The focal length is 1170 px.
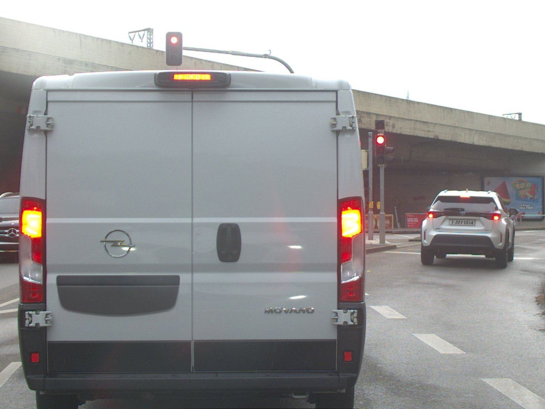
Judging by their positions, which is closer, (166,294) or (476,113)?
(166,294)

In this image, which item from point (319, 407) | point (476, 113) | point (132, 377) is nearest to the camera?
point (132, 377)

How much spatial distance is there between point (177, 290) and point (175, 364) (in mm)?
423

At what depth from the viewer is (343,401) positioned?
6691mm

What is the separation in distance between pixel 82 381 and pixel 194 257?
3.07 ft

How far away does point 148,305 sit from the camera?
6678 mm

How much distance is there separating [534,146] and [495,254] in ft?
151

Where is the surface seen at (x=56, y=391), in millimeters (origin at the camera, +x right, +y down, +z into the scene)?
(-1210, 1040, 6515)

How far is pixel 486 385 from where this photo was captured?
375 inches

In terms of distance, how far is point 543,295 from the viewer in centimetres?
1735

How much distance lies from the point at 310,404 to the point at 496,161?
6486 centimetres

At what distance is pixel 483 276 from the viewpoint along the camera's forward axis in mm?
21328

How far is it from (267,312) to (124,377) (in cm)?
89

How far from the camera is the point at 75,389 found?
21.5ft

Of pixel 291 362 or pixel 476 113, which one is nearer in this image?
pixel 291 362

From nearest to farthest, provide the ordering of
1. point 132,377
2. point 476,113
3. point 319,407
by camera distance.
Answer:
point 132,377
point 319,407
point 476,113

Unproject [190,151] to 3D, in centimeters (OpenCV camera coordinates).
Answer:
(-47, -30, 671)

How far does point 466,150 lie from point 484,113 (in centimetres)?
411

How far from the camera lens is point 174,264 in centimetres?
670

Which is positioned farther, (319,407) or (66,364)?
(319,407)

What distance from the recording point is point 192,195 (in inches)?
263

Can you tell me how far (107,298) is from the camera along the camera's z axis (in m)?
6.66

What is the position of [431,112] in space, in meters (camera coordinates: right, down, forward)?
(8.01, -4.58, 59.04)
